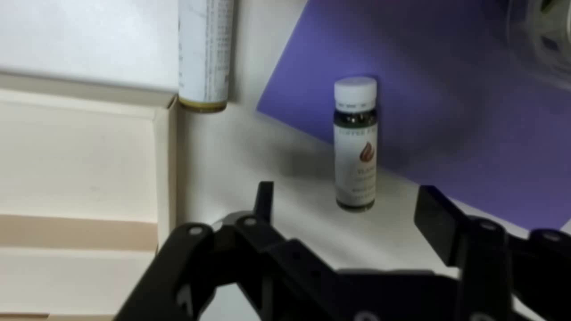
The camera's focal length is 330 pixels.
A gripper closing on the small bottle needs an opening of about 2.5cm.
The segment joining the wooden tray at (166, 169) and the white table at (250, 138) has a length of 5.0cm.
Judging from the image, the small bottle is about 7.9cm long.
